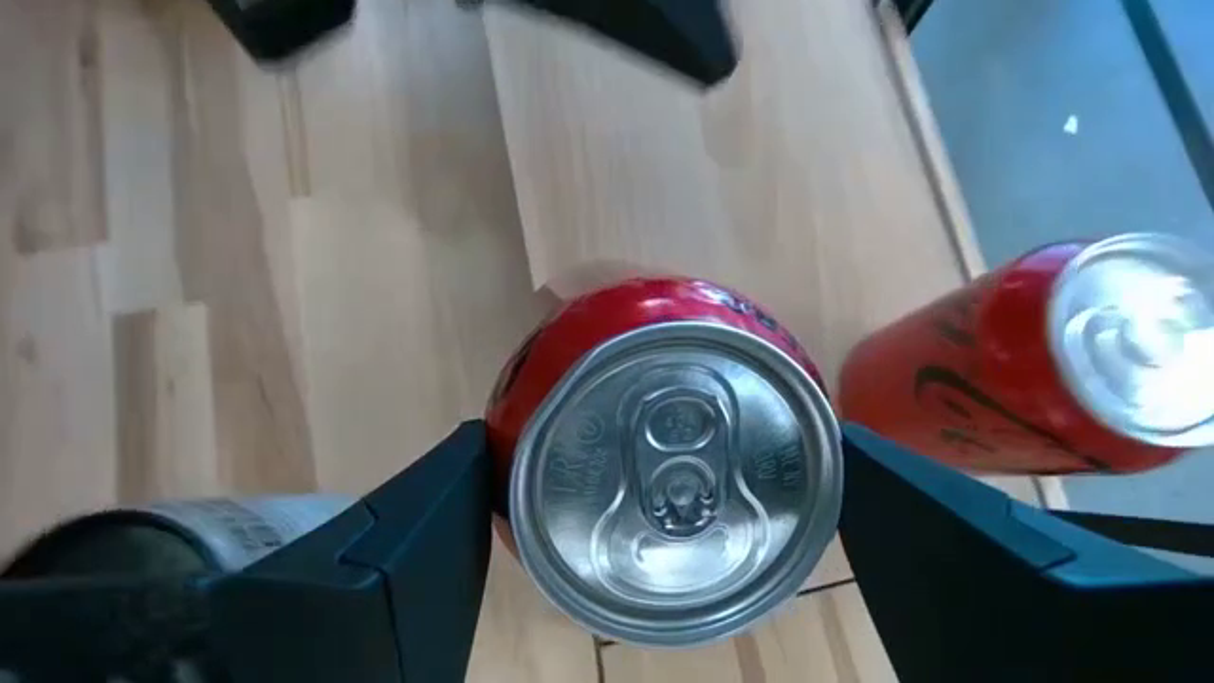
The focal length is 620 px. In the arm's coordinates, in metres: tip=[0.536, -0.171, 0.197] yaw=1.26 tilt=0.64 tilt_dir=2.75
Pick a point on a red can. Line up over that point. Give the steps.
Red can: at (668, 456)
Spot straight below the gripper: (677, 447)
Error right in the image ≈ -0.004 m
Error up in the image ≈ -0.003 m
Image right, in the arm's axes = (cos(yaw), sin(yaw)) = (cos(1.26), sin(1.26)) = (0.306, 0.952)
Image up, in the arm's axes = (-sin(yaw), cos(yaw)) = (-0.952, 0.306)
Move = error right × image right + error up × image up = -0.004 × (0.306, 0.952) + (-0.003) × (-0.952, 0.306) = (0.002, -0.005) m
Goal = tip + move = (0.536, -0.171) + (0.002, -0.005) = (0.538, -0.176) m
Distance to move = √(0.002² + (-0.005)²) = 0.005 m
Lined up before moving (within 0.02 m)? 0.005 < 0.02, so yes
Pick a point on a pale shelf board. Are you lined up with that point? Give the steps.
Pale shelf board: at (607, 173)
Spot straight below the gripper: (677, 447)
Error right in the image ≈ -0.007 m
Error up in the image ≈ 0.142 m
Image right, in the arm's axes = (cos(yaw), sin(yaw)) = (cos(1.26), sin(1.26)) = (0.306, 0.952)
Image up, in the arm's axes = (-sin(yaw), cos(yaw)) = (-0.952, 0.306)
Move = error right × image right + error up × image up = -0.007 × (0.306, 0.952) + 0.142 × (-0.952, 0.306) = (-0.137, 0.037) m
Goal = tip + move = (0.536, -0.171) + (-0.137, 0.037) = (0.399, -0.134) m
Distance to move = √((-0.137)² + 0.037²) = 0.142 m
Lined up (within 0.02 m)? 0.142 ≥ 0.02, so no
